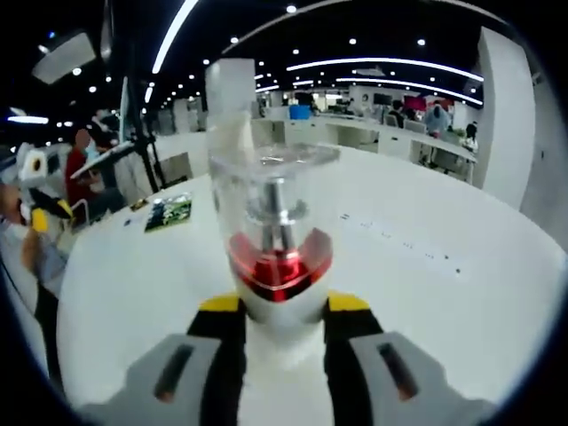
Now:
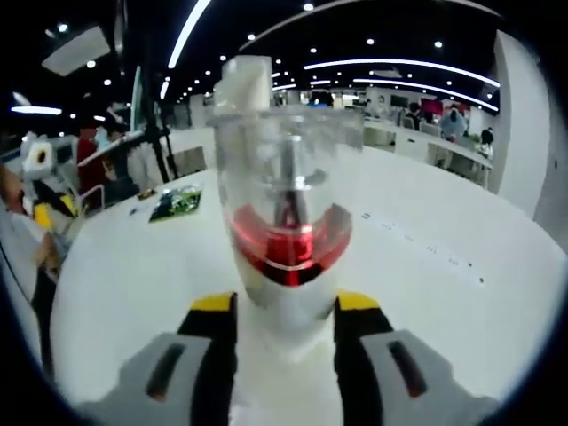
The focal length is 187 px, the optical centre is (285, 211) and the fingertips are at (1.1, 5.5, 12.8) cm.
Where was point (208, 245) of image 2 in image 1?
[203, 252]
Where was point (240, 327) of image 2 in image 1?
[247, 327]
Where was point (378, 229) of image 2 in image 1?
[358, 229]
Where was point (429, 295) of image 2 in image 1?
[411, 290]
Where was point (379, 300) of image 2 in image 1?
[368, 301]
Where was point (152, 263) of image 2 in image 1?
[151, 272]
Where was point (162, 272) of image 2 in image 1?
[162, 280]
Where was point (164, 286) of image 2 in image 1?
[165, 293]
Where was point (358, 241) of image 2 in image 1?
[341, 250]
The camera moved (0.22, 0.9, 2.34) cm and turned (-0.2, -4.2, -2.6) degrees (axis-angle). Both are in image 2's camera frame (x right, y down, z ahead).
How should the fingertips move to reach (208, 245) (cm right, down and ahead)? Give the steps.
Same point in image 1: (203, 252)
Lens distortion: small
Corrected for the turn = (203, 252) rotated by (0.2, 4.2, 2.6) degrees = (217, 247)
Shift in x = 217 − 208 = 9 px, too small to triangulate
Depth by eye ≈ 29.3 cm
Right of the camera ≈ -13.0 cm
Down from the camera ≈ 5.7 cm
Offset = (right, down, depth) − fingertips = (-13.0, 5.7, 29.3) − (1.1, 5.5, 12.8) = (-14.1, 0.2, 16.5) cm
Between the fingers? no
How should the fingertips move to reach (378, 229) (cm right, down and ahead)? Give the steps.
Same point in image 1: (358, 229)
Lens distortion: small
Corrected for the turn = (358, 229) rotated by (0.2, 4.2, 2.6) degrees = (373, 233)
Shift in x = 373 − 378 = -5 px, too small to triangulate
Depth by eye ≈ 29.9 cm
Right of the camera ≈ 16.5 cm
Down from the camera ≈ 3.2 cm
Offset = (right, down, depth) − fingertips = (16.5, 3.2, 29.9) − (1.1, 5.5, 12.8) = (15.4, -2.3, 17.1) cm
Between the fingers? no
